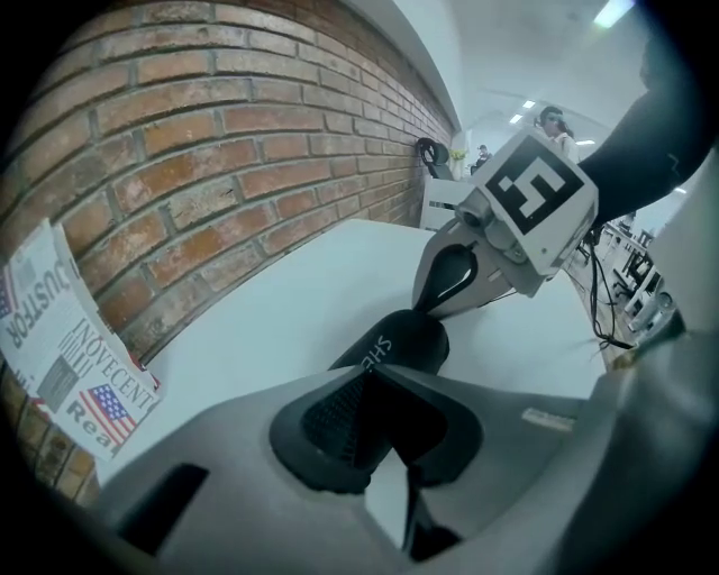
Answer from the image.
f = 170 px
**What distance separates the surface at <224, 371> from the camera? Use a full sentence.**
Relative to the camera, the surface at <224, 371> sits at a depth of 156 mm.

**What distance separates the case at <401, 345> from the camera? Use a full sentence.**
Relative to the camera, the case at <401, 345> sits at a depth of 128 mm.

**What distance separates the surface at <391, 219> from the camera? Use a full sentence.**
Relative to the camera, the surface at <391, 219> sits at a depth of 790 mm.

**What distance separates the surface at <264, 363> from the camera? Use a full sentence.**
Relative to the camera, the surface at <264, 363> sits at a depth of 169 mm.

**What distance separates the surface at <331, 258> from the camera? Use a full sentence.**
Relative to the camera, the surface at <331, 258> sits at a depth of 331 mm.

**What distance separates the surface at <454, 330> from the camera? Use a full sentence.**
Relative to the camera, the surface at <454, 330> sits at a depth of 192 mm.

